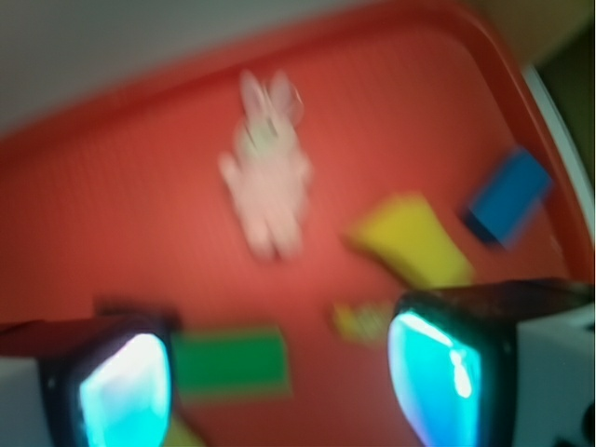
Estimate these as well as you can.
range to pixel x=350, y=62 - 0.202 m
pixel x=196, y=17 range from camera - 0.198 m
pixel x=210, y=265 to pixel x=241, y=23 dist - 0.161 m
viewer distance to pixel x=185, y=85 - 0.189 m
sensor-to-pixel x=241, y=23 distance - 0.200 m
